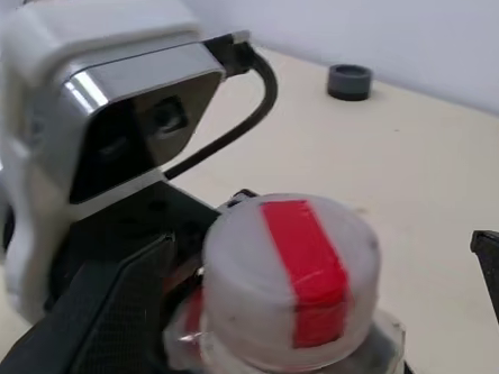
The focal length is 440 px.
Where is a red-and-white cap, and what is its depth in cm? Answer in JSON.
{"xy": [291, 261], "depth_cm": 8.9}
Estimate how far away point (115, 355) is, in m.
0.070
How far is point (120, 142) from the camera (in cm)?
11.5
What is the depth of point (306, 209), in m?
0.103
